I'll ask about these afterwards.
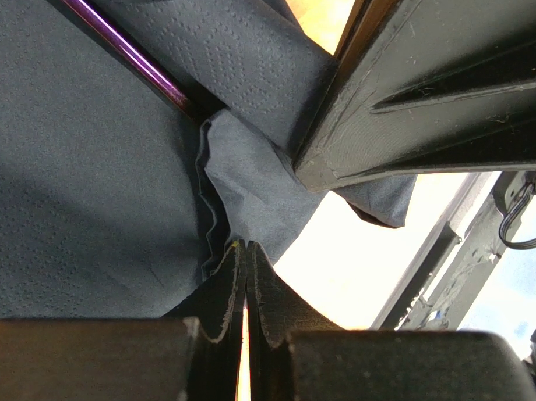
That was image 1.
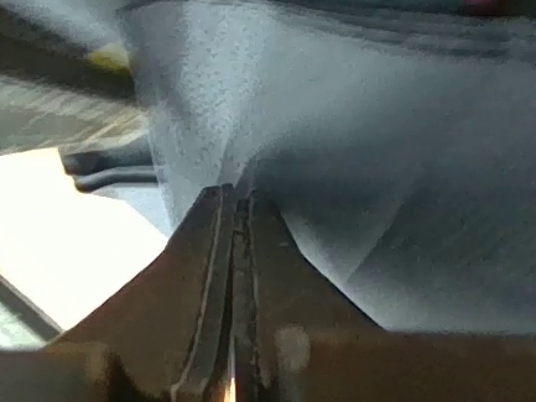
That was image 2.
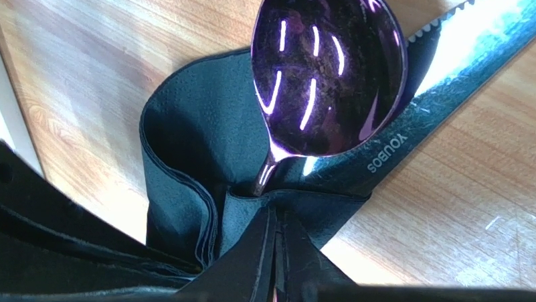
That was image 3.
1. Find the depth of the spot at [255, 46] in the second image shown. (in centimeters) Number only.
13.0
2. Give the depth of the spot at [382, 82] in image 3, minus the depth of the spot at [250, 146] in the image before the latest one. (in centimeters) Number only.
-5.1
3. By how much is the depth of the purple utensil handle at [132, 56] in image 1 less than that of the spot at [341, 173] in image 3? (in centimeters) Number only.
2.2
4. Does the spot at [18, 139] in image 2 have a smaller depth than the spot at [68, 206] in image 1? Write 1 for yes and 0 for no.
0
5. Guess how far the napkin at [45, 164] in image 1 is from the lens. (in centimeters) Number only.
9.6
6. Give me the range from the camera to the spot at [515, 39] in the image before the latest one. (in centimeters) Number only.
9.9
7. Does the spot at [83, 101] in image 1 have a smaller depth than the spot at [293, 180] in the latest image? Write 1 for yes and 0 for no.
1
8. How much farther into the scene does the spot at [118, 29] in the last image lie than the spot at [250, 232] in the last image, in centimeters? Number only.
4.9
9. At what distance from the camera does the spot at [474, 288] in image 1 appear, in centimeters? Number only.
36.0
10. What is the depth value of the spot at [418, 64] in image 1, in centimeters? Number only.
8.4
